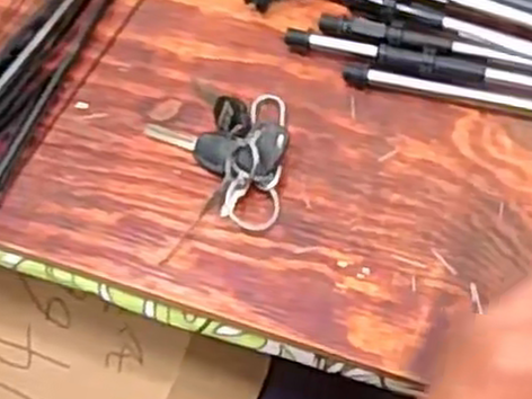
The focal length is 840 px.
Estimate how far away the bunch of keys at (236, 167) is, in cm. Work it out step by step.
Edges: (144, 133), (289, 133)
Actual size ~ 9.0 cm
Size in the image = 289 - 144 = 145 px
Distance from the camera = focal length * actual size / size in the image = 840 * 9.0 / 145 = 52.1 cm
